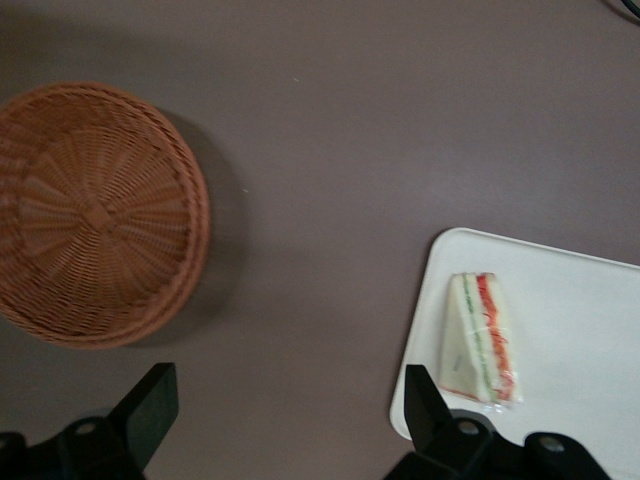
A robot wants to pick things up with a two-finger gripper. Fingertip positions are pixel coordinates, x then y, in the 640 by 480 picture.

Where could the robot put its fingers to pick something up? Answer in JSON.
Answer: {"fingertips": [[457, 405], [524, 347]]}

